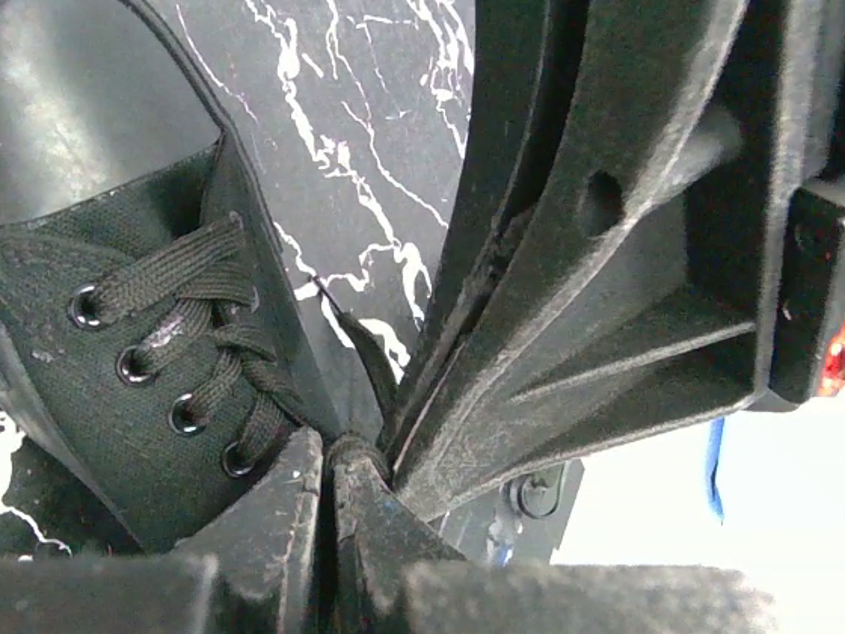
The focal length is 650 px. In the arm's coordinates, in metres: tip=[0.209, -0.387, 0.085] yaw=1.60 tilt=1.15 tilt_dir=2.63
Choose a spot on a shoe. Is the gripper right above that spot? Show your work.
Shoe: pixel (88, 237)
Where the gripper would land: (326, 446)
Gap right in the image ≈ -0.046 m
Gap up in the image ≈ 0.043 m
Image right, in the arm's axes = (cos(yaw), sin(yaw)) = (cos(1.60), sin(1.60)) = (-0.029, 1.000)
Image up, in the arm's axes = (-sin(yaw), cos(yaw)) = (-1.000, -0.029)
Move = gap right × image right + gap up × image up = -0.046 × (-0.029, 1.000) + 0.043 × (-1.000, -0.029) = (-0.042, -0.047) m
Goal = tip + move = (0.209, -0.387) + (-0.042, -0.047) = (0.167, -0.434) m
Distance to move = √((-0.042)² + (-0.047)²) = 0.063 m
Lined up (within 0.02 m)? 0.063 ≥ 0.02, so no
